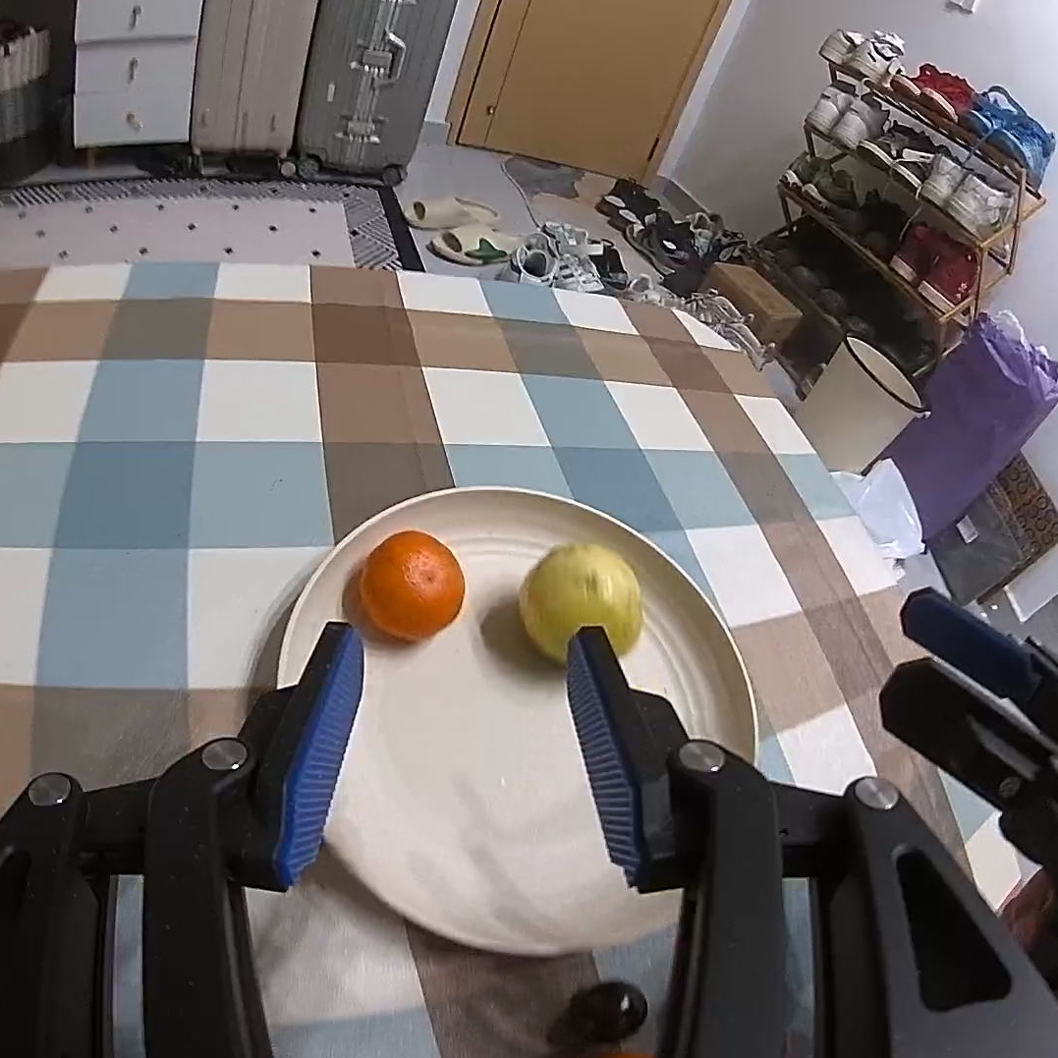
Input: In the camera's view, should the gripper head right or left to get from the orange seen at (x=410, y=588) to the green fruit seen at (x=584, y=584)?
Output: right
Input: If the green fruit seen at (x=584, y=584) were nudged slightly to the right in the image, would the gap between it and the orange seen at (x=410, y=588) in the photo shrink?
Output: no
